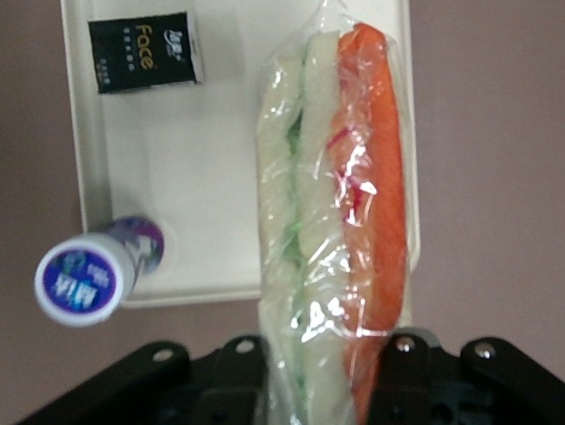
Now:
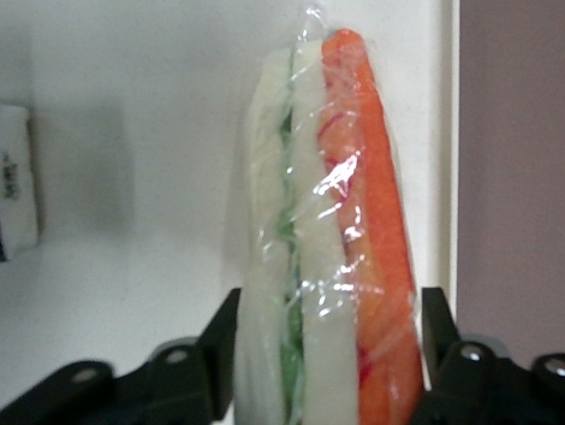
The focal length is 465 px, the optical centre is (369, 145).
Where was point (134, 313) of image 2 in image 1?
[248, 117]
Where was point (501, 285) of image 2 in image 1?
[444, 104]
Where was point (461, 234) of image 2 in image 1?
[417, 74]
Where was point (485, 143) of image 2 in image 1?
[428, 23]
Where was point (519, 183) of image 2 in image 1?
[451, 45]
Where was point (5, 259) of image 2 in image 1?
[195, 78]
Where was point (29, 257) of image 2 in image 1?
[198, 89]
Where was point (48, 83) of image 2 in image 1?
[201, 3]
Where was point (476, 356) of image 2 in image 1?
on the gripper
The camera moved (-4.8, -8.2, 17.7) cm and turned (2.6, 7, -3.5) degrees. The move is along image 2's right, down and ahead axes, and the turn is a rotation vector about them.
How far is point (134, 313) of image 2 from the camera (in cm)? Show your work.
In image 1: (248, 117)
Lens distortion: small
Corrected for the turn = (248, 117) rotated by (-2.6, -7, 3.5) degrees = (187, 128)
Shift in y = 128 - 313 = -185 px
Pixels from centre = 128 - 145 = -17 px
Depth = (focal length · move down - pixels from centre · move ahead) / shift = (465 · (-8.2) - (-17) · 17.7) / (-185) = (-3813 - (-300.9)) / (-185) = -3512.1 / (-185) = 19.0 cm
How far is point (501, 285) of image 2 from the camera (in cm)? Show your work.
In image 1: (444, 104)
Lens distortion: small
Corrected for the turn = (444, 104) rotated by (-2.6, -7, 3.5) degrees = (388, 128)
Shift in y = 128 - 285 = -157 px
Pixels from centre = 128 - 145 = -17 px
Depth = (focal length · move down - pixels from centre · move ahead) / shift = (465 · (-8.2) - (-17) · 17.7) / (-157) = (-3813 - (-300.9)) / (-157) = -3512.1 / (-157) = 22.4 cm
